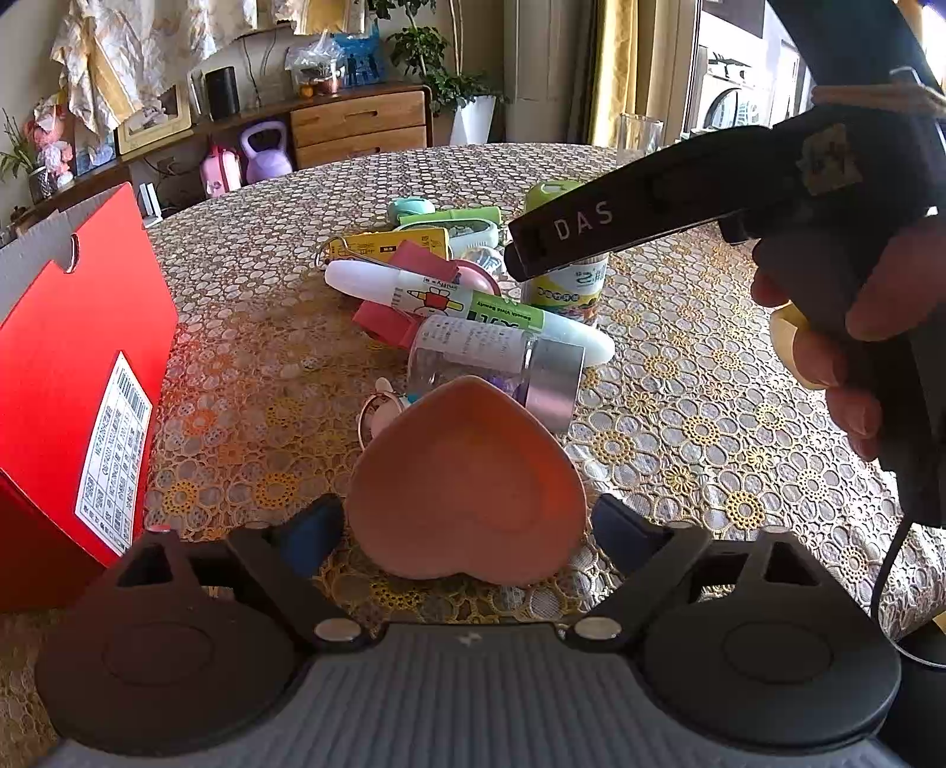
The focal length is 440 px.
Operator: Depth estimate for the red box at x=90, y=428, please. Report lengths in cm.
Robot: 12.9
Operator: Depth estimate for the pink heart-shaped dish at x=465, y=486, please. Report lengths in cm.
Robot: 12.4
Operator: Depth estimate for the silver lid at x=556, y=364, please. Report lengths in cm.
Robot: 16.3
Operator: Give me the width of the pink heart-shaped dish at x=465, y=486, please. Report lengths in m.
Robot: 0.062
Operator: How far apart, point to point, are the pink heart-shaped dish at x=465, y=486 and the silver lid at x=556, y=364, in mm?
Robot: 64
